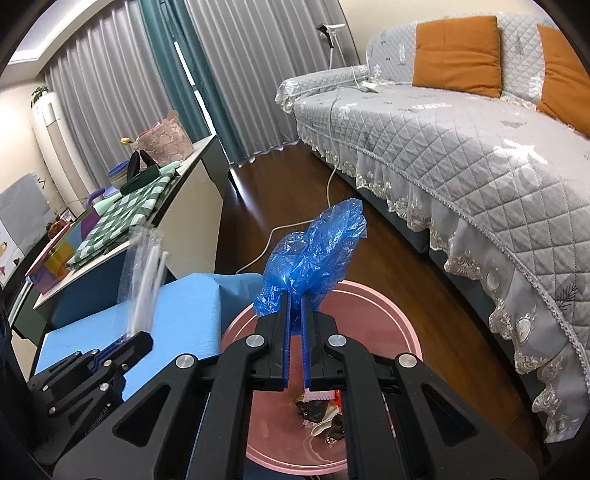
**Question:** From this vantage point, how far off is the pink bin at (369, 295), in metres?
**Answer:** 0.268 metres.

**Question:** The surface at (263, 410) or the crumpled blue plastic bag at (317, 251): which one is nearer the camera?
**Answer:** The crumpled blue plastic bag at (317, 251).

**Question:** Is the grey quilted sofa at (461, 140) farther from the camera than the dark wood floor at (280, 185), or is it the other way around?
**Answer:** The dark wood floor.

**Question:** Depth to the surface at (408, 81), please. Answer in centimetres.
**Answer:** 94.7 centimetres.

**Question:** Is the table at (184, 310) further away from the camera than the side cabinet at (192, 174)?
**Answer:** No.

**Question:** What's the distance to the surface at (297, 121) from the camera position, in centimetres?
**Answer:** 137.4 centimetres.

